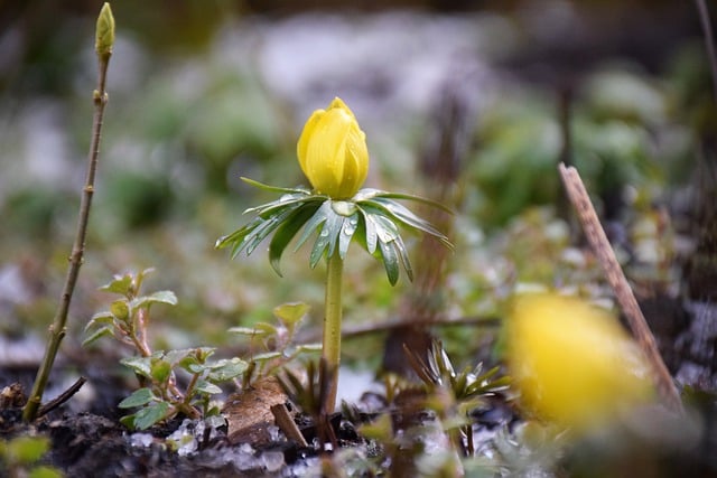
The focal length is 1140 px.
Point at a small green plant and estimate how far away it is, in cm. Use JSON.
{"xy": [333, 219], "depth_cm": 30.1}
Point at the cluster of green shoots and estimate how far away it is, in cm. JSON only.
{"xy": [159, 362], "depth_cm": 30.5}
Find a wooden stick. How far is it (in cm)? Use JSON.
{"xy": [618, 284], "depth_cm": 29.6}
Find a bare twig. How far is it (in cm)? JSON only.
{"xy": [83, 215], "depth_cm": 29.4}
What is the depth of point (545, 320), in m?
0.263
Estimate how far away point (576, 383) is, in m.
0.260
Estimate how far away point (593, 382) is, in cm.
25.9
